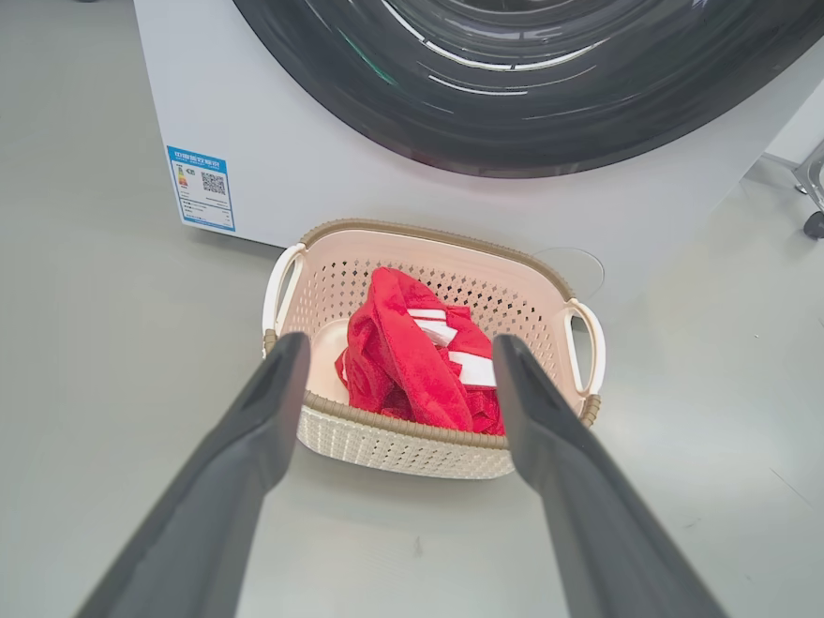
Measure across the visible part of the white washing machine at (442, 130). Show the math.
Physical span ≈ 60.4 cm
Opposite edges: (161, 130), (779, 130)
Span in the image = 779 − 161 = 618 px
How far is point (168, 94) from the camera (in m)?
0.448
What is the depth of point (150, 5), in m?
0.387
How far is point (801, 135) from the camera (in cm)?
98.7
